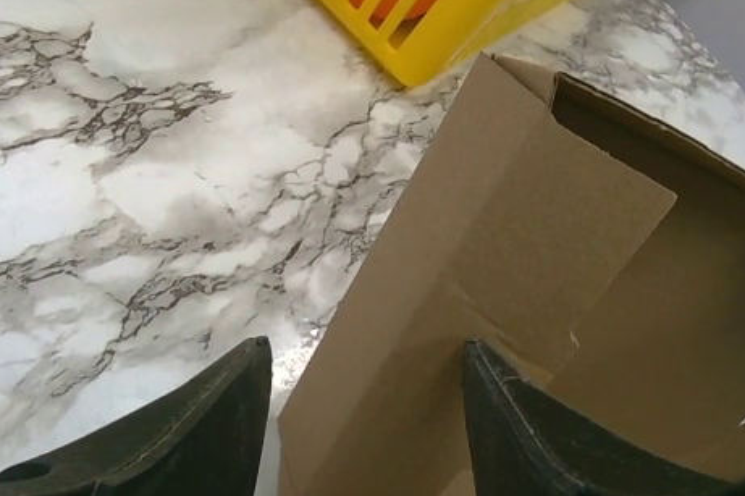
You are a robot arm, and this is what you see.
**Which way must you shift to be aligned with the box located at x=561, y=230: left or right?
A: right B: left**
A

**How far does the TCP still need to travel forward to reach the level of the box located at x=561, y=230, in m?**
0.008 meters

